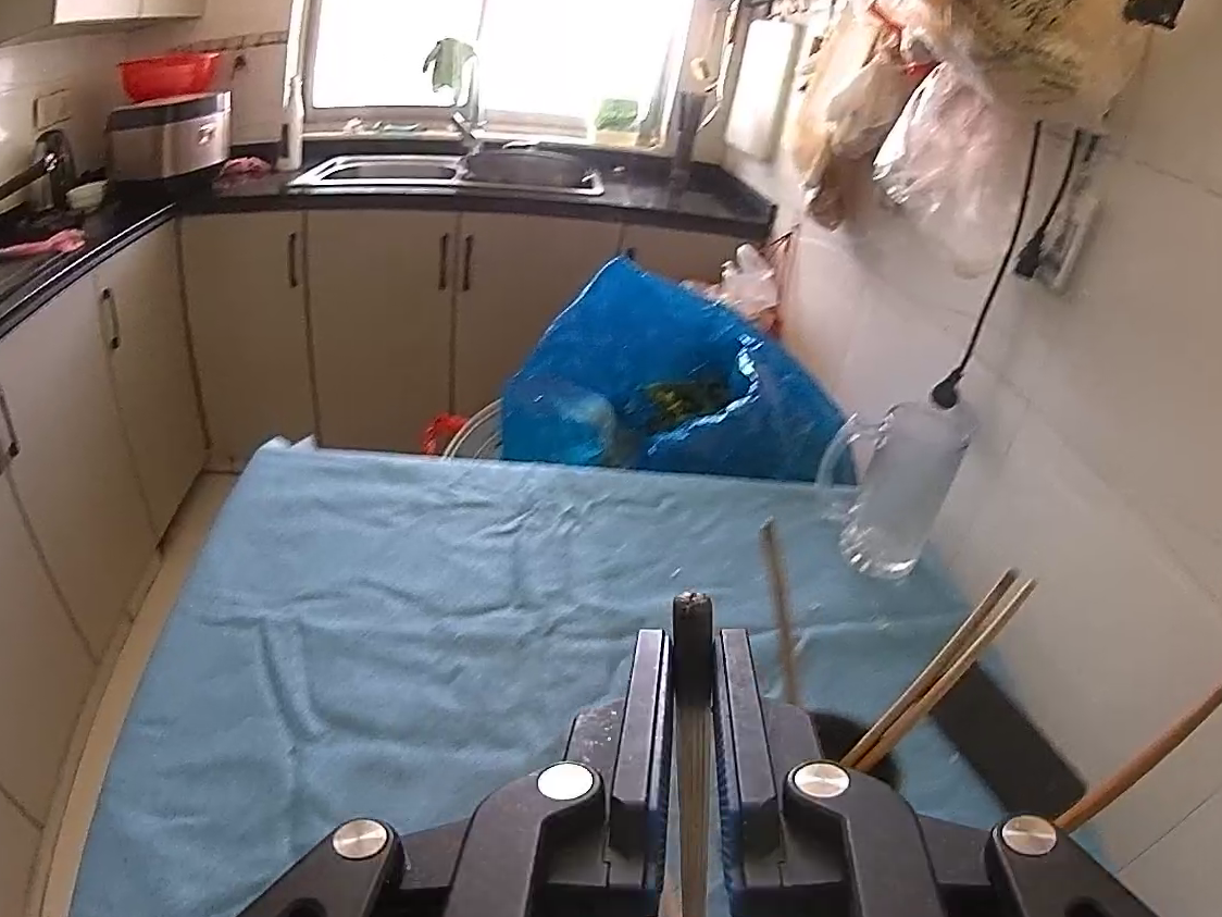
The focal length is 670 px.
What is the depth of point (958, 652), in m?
0.329
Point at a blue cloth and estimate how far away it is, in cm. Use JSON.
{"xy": [387, 634], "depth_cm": 44.5}
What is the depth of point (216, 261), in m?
1.222
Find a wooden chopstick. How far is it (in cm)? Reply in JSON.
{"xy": [901, 728], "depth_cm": 33.0}
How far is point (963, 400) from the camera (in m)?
0.801
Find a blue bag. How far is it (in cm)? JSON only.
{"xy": [635, 330], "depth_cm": 87.6}
